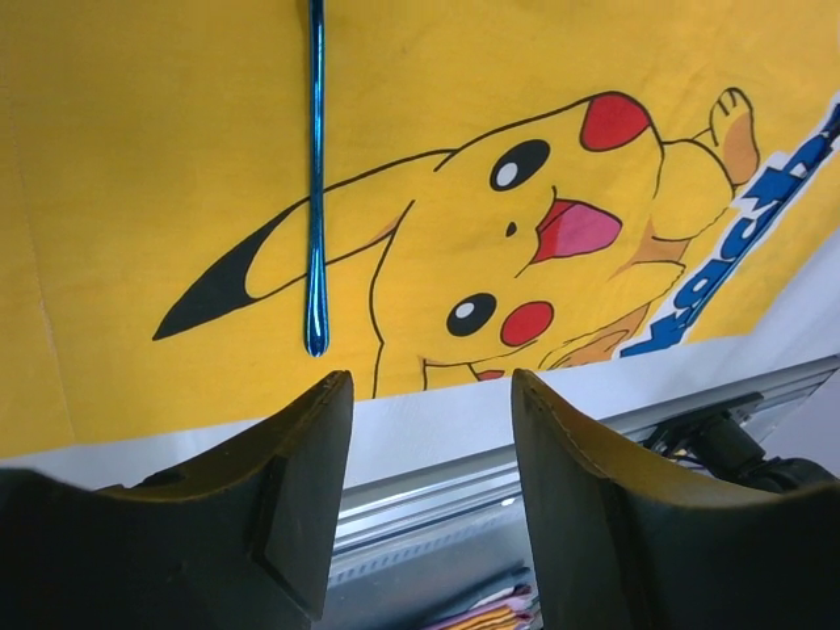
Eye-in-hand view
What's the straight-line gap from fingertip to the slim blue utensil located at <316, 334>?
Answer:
Close to 95 millimetres.
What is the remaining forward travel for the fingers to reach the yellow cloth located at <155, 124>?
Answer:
About 53 millimetres, forward only.
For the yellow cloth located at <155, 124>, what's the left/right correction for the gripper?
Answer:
79 millimetres to the left, approximately.
